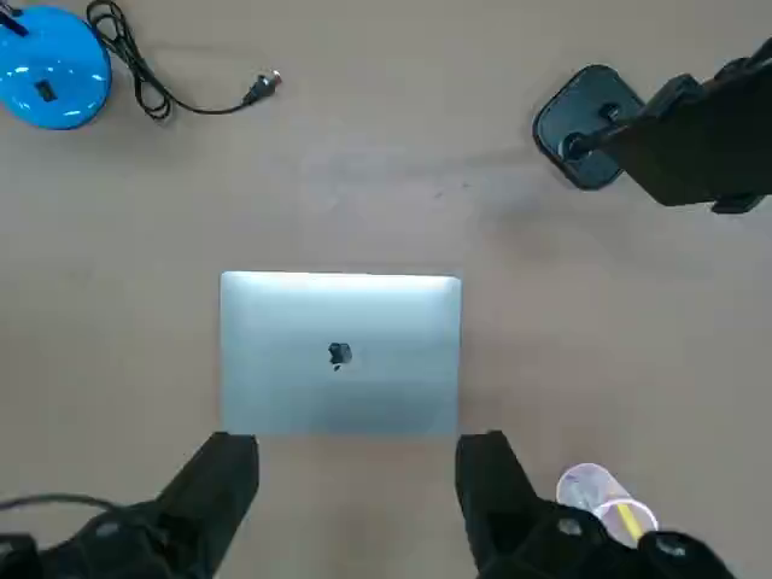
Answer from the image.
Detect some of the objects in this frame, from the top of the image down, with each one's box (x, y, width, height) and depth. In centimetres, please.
1. black power cord: [86, 0, 195, 121], 56.2 cm
2. blue round lamp base: [0, 6, 111, 124], 55.7 cm
3. silver laptop: [221, 271, 241, 164], 60.1 cm
4. clear plastic cup: [556, 463, 103, 85], 60.0 cm

